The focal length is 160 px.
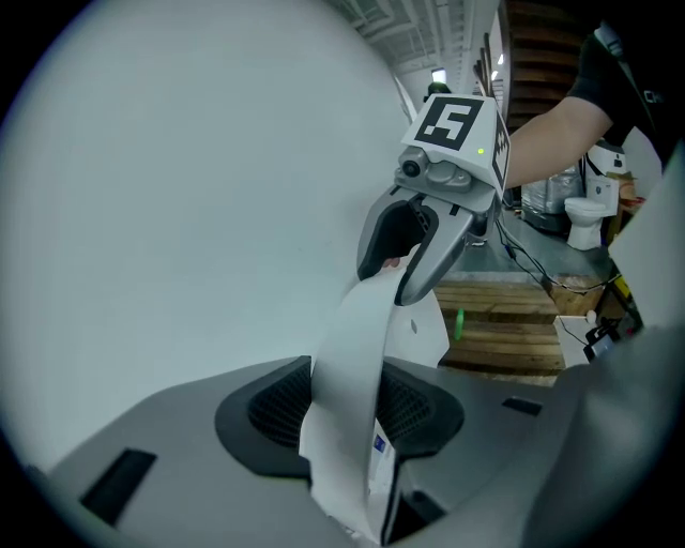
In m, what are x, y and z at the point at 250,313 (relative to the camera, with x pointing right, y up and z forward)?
(-0.121, -0.051, 0.197)

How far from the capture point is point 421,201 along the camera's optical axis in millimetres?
139

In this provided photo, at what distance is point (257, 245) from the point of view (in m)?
0.204

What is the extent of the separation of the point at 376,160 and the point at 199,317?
2.174 ft

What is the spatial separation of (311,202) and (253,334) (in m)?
0.238

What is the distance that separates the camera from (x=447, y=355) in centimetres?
86.1

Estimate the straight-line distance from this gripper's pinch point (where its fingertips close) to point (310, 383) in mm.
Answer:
37

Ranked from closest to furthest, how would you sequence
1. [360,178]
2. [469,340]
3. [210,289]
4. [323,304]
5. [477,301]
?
[210,289] < [323,304] < [360,178] < [469,340] < [477,301]

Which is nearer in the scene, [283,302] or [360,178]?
[283,302]

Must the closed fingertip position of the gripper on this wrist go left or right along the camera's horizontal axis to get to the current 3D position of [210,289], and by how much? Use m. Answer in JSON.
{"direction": "left", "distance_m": 0.161}

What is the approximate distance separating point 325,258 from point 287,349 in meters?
0.177

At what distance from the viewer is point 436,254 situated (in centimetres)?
11.1

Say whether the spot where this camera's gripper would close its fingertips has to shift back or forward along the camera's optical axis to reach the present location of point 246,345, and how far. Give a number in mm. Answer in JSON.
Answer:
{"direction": "forward", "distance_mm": 80}

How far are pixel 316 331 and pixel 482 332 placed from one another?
1.194m

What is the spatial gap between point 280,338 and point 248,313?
0.067 metres

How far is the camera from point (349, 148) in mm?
379

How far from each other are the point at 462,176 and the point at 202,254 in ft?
0.870

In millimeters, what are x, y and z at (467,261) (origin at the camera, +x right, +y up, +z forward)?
(1155, 124, 1271)

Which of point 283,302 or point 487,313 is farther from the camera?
point 487,313

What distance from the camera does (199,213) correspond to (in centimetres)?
14.3

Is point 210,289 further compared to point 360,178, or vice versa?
point 360,178

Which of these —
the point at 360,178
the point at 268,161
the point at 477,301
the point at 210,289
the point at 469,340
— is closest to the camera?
the point at 210,289

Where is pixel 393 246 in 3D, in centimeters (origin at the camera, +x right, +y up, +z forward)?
(5.7, 3.2, 17.4)

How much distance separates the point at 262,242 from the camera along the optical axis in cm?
21.0

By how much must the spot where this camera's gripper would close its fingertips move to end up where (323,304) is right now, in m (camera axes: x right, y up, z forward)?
(-0.043, -0.003, 0.197)

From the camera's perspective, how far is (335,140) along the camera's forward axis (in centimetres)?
33.0

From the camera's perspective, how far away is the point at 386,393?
0.074 meters
